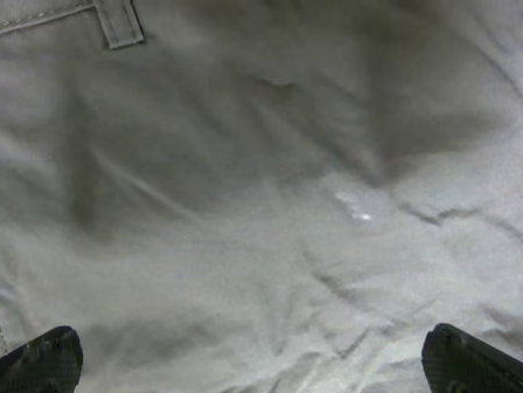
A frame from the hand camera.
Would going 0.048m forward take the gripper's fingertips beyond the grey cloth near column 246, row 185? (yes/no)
No.

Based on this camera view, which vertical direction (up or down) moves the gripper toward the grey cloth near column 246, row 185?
Up.

